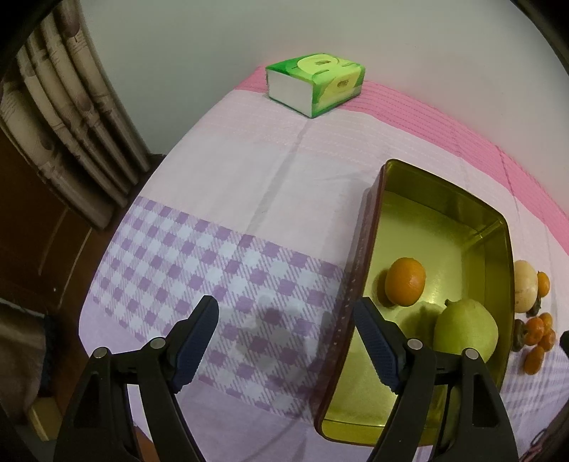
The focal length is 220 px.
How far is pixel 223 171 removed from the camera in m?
0.232

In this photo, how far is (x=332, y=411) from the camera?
0.137 meters

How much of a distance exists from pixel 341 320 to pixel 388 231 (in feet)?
0.326

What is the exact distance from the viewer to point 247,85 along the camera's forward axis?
0.321 metres

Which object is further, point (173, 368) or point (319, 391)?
point (319, 391)

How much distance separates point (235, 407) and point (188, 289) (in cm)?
11.3

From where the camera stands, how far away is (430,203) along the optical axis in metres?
0.206

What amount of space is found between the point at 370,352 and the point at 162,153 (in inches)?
42.33

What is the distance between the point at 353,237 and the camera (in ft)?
0.648

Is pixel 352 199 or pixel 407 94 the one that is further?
pixel 407 94

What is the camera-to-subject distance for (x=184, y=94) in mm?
505

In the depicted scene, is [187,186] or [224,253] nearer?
[224,253]

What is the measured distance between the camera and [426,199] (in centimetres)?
20.3

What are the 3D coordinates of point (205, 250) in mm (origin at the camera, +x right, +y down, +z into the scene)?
(-75, 9, 194)

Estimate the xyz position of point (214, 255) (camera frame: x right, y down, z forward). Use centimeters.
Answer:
(-6.5, 1.3, 19.3)

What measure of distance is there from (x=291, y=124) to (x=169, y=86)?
0.529 meters

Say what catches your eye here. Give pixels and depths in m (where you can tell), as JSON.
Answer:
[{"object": "green tissue box", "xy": [317, 84], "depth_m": 0.224}, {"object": "green pear", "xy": [466, 331]}, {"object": "gold tin tray", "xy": [377, 227]}, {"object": "pale yellow pear", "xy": [525, 284]}, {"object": "orange", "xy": [405, 281], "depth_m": 0.151}]

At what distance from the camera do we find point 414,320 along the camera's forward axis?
0.166 meters
